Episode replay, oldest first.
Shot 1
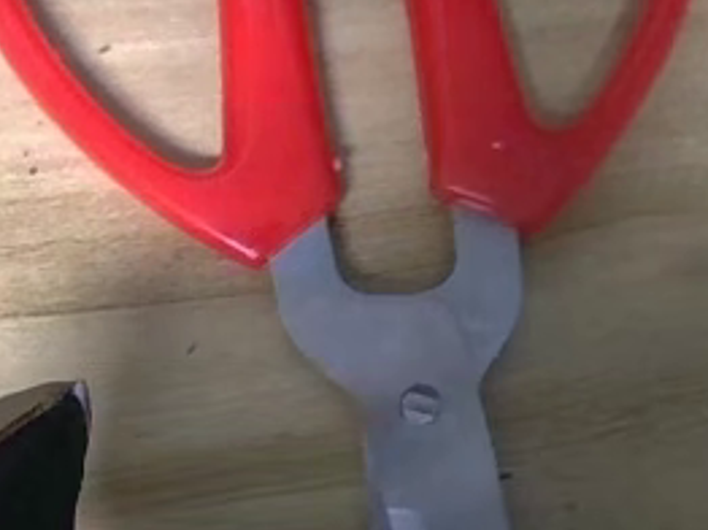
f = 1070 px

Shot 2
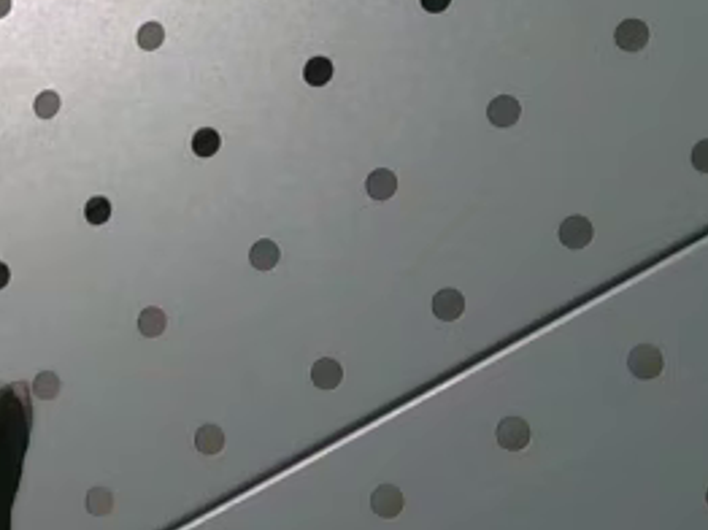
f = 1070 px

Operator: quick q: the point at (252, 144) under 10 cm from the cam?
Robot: no
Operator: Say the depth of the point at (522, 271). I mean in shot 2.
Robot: 19.8 cm
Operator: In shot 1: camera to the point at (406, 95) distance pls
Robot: 12.3 cm
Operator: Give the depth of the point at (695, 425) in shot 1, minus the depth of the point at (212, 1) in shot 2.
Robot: -10.8 cm
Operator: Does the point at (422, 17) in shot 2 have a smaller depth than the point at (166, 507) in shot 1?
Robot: no
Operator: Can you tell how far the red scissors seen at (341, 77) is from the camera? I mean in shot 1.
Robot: 12.3 cm
